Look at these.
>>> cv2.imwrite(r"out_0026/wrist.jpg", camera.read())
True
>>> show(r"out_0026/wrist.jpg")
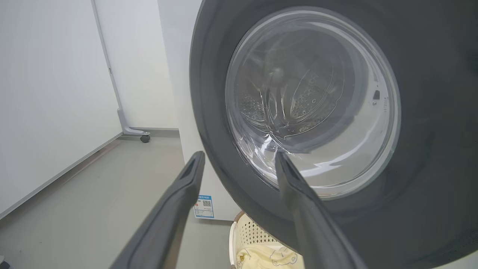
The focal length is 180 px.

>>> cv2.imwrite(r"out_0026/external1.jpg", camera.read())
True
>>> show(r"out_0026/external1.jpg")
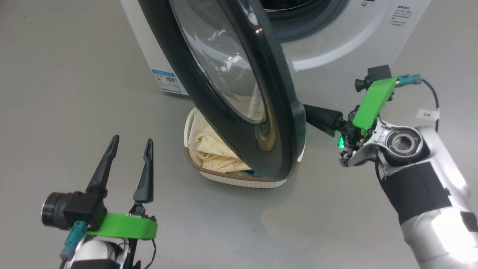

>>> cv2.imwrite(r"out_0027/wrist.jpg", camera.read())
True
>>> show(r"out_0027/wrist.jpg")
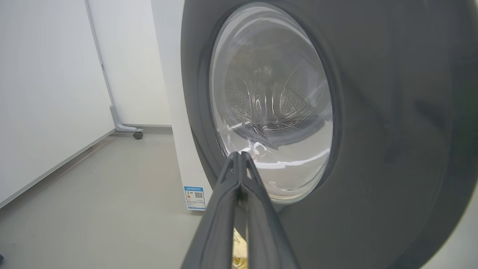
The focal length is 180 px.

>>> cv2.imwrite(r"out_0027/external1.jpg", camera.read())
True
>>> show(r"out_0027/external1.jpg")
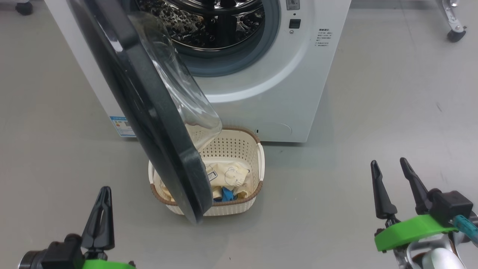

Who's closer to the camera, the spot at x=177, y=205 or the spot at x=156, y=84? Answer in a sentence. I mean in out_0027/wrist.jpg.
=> It's the spot at x=177, y=205.
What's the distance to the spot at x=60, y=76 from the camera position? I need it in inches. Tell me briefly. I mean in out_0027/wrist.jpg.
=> About 32.8 inches from the camera.
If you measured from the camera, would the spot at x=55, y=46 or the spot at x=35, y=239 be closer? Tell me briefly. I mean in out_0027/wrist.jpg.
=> Going with the spot at x=35, y=239.
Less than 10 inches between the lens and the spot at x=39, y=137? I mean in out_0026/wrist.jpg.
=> No
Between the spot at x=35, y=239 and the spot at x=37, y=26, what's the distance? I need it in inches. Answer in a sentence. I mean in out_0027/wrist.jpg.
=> My estimate is 32.7 inches.
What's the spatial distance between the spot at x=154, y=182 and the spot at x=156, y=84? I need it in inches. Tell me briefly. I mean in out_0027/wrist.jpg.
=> roughly 23.2 inches
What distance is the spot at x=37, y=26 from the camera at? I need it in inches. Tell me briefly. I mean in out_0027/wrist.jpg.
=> Roughly 28.1 inches.
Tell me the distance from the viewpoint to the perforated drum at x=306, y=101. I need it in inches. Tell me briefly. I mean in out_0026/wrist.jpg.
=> About 18.3 inches.
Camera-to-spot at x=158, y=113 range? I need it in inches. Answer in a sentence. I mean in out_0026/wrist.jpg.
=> The camera is 46.4 inches from the spot at x=158, y=113.
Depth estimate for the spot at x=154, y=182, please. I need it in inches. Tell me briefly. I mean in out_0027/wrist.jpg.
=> 32.7 inches from the camera.
